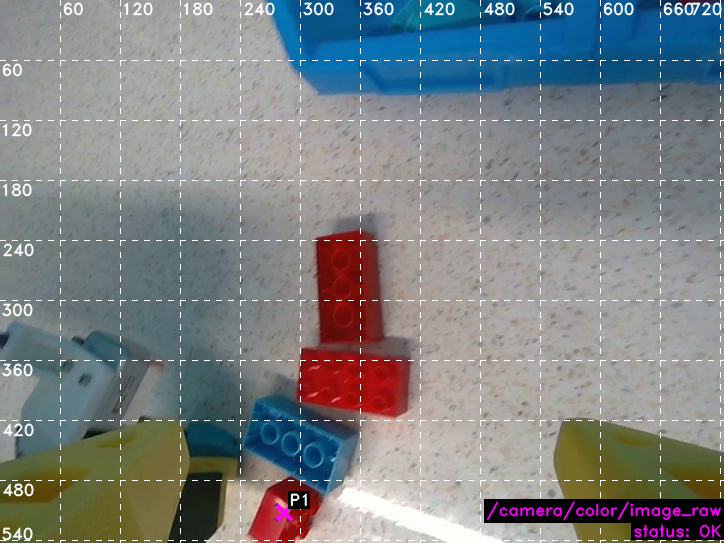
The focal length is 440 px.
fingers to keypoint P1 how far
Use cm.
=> 18.5 centimetres
